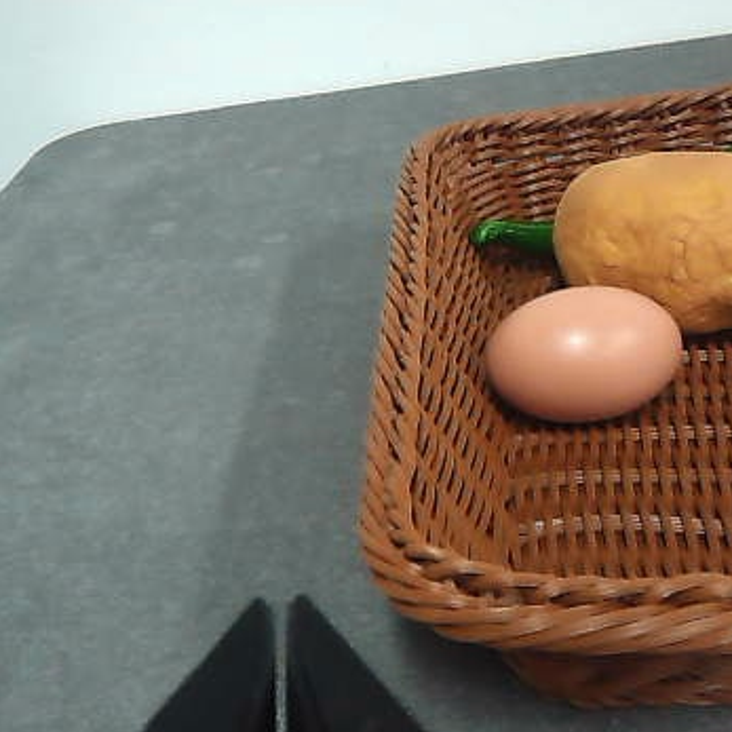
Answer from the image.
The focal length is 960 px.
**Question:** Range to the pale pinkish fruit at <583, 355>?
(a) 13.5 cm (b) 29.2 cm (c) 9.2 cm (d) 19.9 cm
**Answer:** b

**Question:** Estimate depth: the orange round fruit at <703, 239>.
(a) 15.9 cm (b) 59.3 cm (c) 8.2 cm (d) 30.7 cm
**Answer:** d

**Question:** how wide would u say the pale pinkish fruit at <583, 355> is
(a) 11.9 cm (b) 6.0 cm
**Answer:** b

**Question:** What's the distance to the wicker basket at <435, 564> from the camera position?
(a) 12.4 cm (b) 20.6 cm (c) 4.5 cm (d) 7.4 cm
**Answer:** b

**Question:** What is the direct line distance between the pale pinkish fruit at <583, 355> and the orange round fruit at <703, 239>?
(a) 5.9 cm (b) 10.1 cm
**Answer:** a

